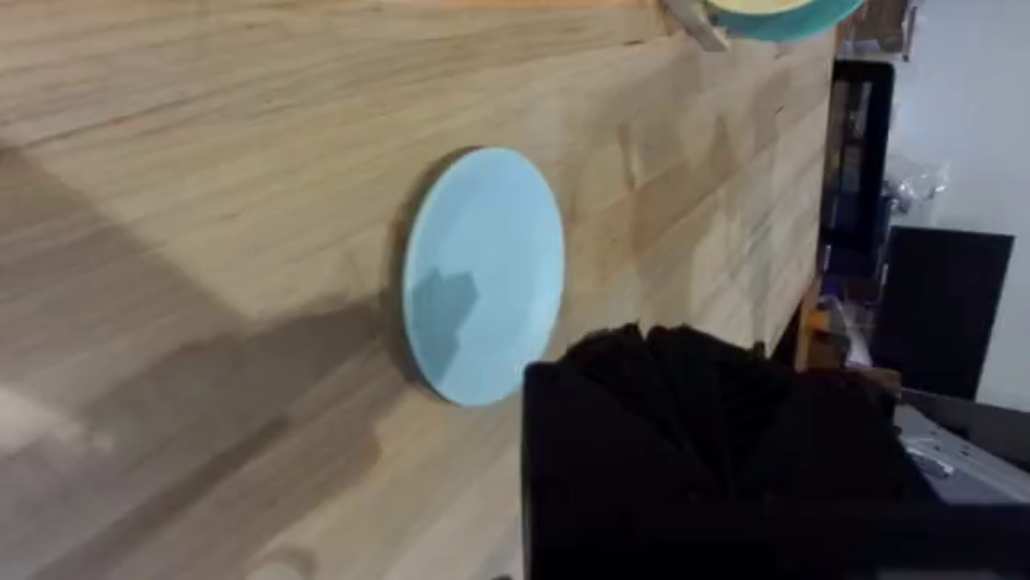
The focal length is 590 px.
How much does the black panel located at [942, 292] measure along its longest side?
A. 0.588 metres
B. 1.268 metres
A

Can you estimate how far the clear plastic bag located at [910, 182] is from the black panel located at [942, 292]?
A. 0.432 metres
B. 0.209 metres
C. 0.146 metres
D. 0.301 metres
A

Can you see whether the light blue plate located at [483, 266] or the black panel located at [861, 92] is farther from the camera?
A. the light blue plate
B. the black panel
B

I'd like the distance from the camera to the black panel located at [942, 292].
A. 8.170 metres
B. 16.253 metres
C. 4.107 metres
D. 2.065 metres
D

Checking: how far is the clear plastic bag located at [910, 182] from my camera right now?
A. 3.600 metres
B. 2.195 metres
B

